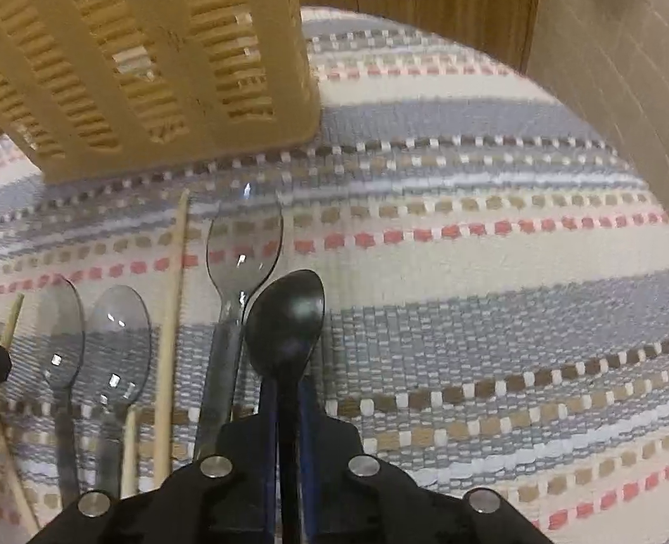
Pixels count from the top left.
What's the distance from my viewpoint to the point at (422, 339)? roughly 146 mm
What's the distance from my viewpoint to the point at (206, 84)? roughly 157 mm
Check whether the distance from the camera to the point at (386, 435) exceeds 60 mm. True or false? true
